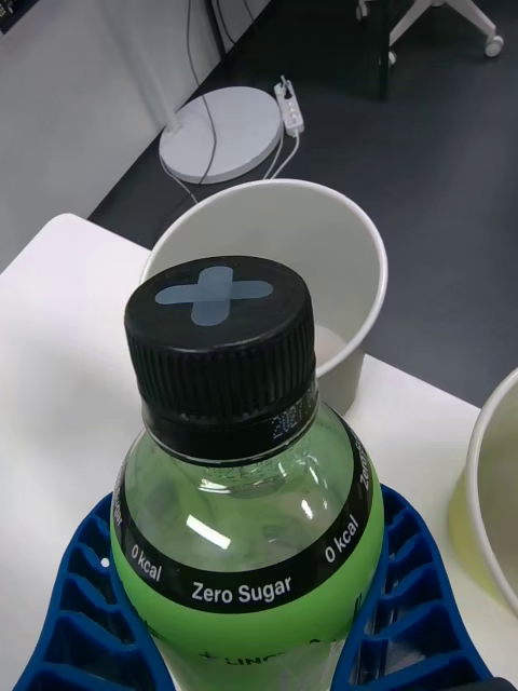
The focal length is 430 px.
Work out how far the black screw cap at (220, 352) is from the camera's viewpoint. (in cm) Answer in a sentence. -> It's roughly 7.3 cm from the lens.
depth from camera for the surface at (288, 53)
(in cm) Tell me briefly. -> 209.6 cm, roughly.
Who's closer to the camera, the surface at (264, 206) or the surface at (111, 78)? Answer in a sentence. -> The surface at (264, 206) is closer to the camera.
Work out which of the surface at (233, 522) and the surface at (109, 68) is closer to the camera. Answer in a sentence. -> The surface at (233, 522) is closest.
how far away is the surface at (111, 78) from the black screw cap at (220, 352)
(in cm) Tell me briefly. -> roughly 201.2 cm
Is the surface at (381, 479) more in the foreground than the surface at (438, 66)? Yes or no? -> Yes.
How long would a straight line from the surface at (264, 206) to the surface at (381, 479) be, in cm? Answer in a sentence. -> It comes to 32.0 cm.
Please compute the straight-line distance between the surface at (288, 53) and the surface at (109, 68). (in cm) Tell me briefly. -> About 94.3 cm, straight-line.
